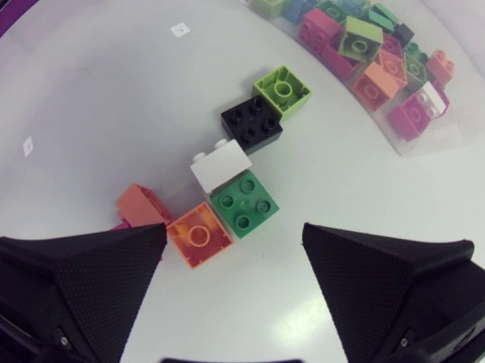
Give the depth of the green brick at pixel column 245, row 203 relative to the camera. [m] 0.141m or so.
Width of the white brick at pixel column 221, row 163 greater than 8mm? yes
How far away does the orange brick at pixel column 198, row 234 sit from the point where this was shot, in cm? Close to 13.8cm.
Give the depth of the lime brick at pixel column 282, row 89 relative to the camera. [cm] 16.2cm, roughly.
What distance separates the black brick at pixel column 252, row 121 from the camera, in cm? It's about 15.3cm away.
